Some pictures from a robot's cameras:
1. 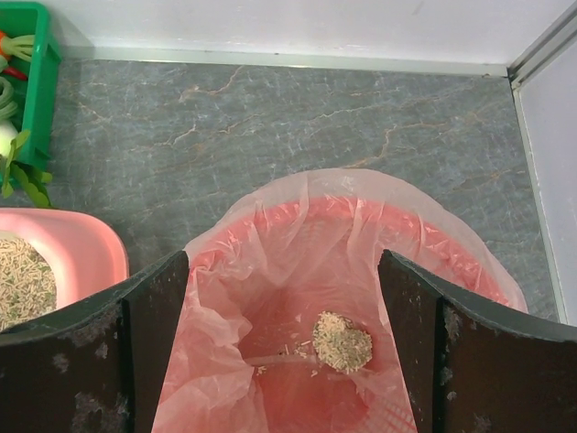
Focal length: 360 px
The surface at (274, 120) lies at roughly 50.7 cm from the camera.
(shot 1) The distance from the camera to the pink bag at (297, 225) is 24.5 cm.
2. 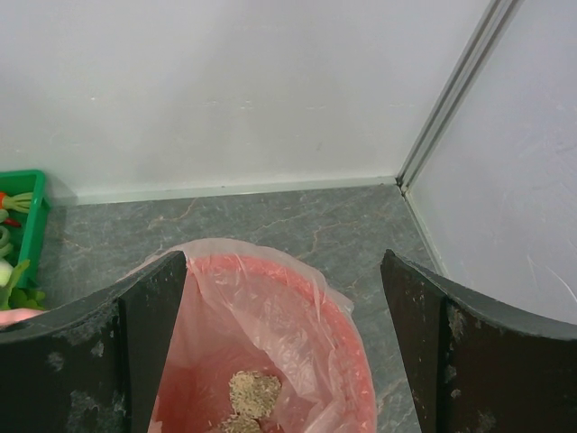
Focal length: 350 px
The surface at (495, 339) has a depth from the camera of 7.0 cm.
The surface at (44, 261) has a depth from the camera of 56.2 cm.
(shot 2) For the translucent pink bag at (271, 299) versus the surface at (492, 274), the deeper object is the surface at (492, 274).
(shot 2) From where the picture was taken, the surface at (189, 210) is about 65.5 cm away.
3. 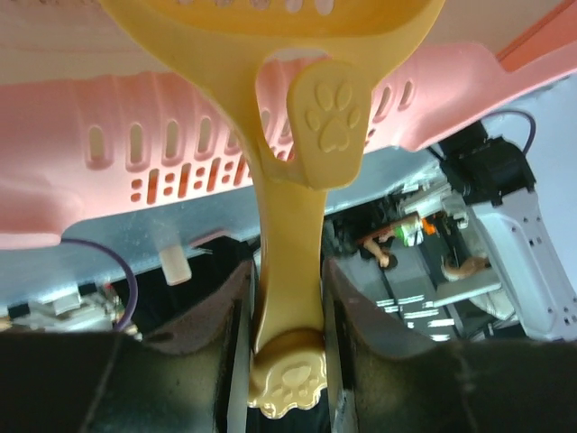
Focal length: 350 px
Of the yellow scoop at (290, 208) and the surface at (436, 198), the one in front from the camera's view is the yellow scoop at (290, 208).
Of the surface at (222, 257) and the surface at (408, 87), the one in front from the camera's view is the surface at (408, 87).
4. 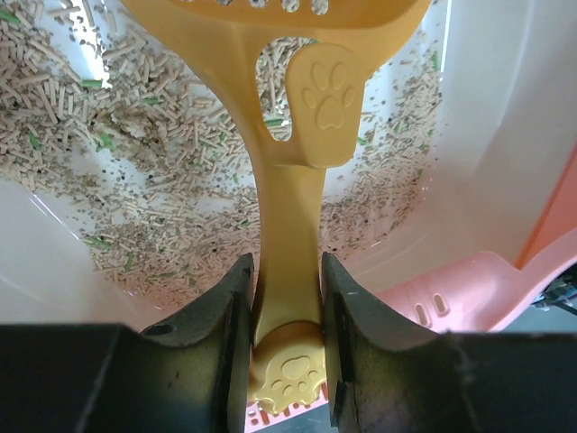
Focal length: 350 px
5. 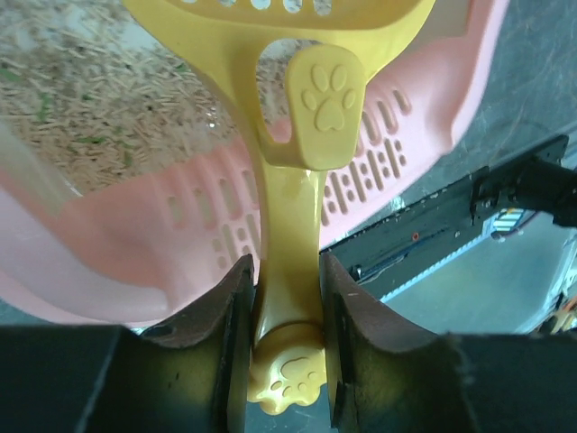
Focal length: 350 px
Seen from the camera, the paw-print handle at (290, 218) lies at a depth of 11.0 cm.
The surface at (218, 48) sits 8.7 cm from the camera.
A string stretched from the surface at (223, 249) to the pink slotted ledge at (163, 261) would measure 2.8 cm.
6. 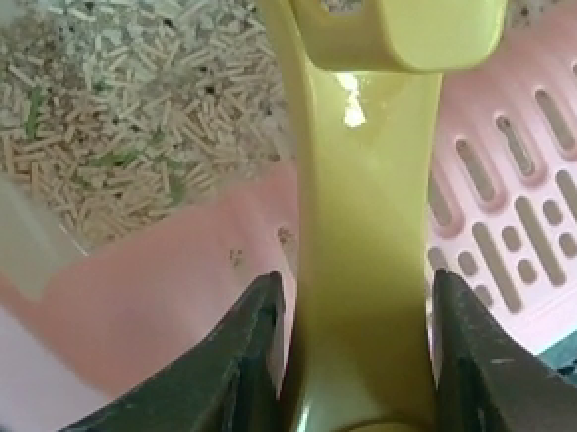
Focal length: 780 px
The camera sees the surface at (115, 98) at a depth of 24.4 cm.
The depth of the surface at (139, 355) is 17.0 cm.
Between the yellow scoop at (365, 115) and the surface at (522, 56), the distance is 9.7 cm.
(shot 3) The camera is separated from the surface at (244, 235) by 81.4 cm.
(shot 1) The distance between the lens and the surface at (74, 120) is 48.1 cm.
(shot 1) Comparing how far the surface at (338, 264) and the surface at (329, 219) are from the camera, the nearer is the surface at (329, 219).
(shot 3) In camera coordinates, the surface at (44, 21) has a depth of 15.4 cm.
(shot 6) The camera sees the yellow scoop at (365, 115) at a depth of 10.6 cm.
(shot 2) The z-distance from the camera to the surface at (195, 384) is 46.2 cm.
